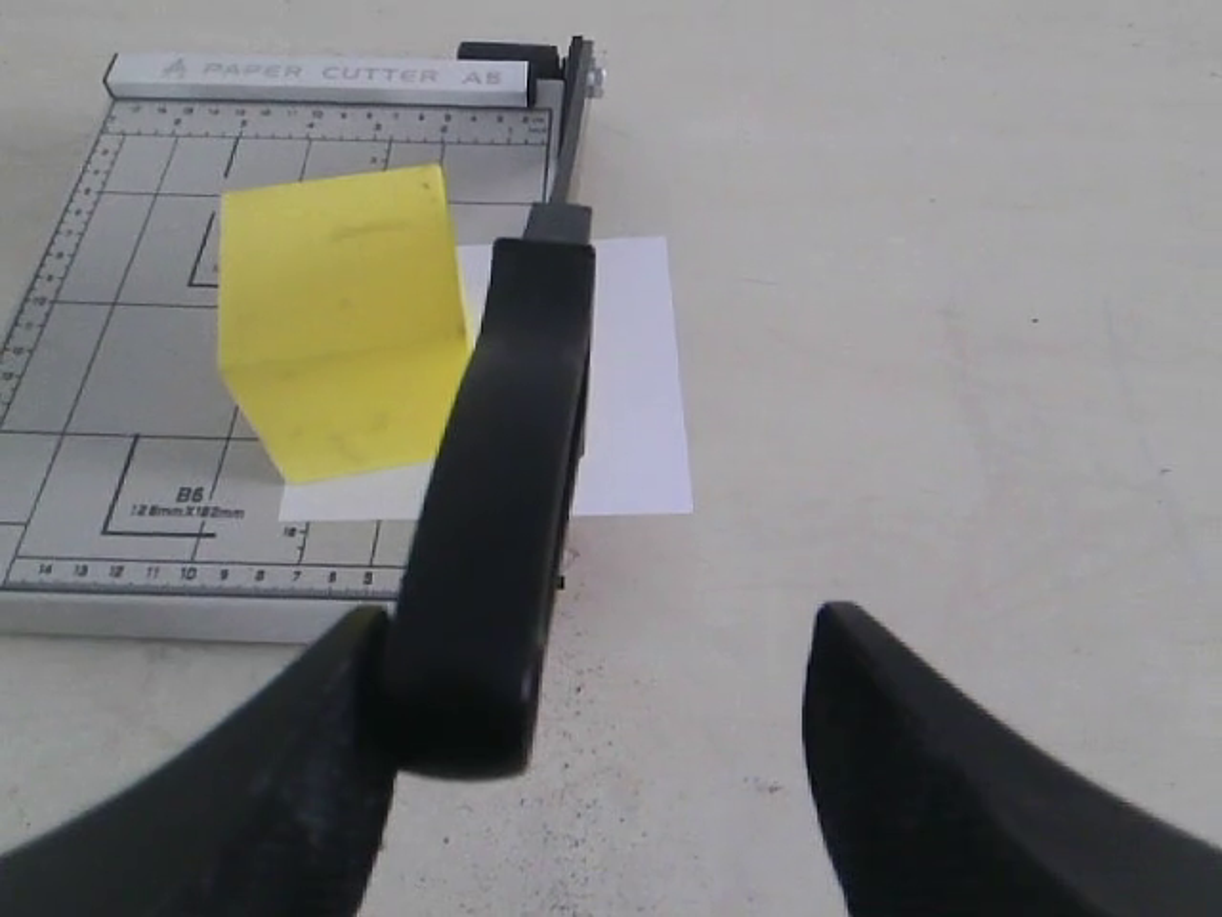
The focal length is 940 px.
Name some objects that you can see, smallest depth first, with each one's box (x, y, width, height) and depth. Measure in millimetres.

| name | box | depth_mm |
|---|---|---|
| yellow cube | [218, 164, 254, 319] | 234 |
| paper cutter | [0, 38, 603, 604] | 278 |
| white paper sheet | [281, 237, 412, 285] | 326 |

